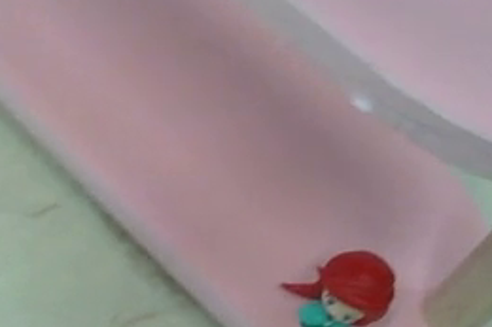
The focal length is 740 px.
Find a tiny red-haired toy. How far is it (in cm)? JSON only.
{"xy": [349, 297], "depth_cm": 32.0}
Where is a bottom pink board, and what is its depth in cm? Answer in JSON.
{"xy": [235, 161], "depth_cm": 40.6}
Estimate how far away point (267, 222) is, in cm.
38.9
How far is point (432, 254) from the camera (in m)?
0.405
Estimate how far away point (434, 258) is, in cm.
40.3
